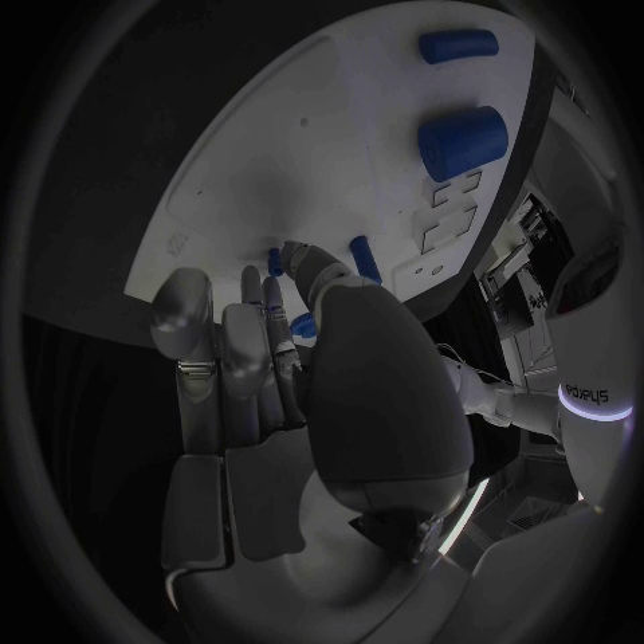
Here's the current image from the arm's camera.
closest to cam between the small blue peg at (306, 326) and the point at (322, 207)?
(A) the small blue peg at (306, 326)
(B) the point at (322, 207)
B
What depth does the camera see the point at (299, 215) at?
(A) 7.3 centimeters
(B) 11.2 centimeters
B
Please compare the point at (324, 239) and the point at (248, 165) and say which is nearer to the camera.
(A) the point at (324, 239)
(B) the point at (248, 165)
B
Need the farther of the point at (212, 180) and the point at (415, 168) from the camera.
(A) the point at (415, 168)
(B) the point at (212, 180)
A
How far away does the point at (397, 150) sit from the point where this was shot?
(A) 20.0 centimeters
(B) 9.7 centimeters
B
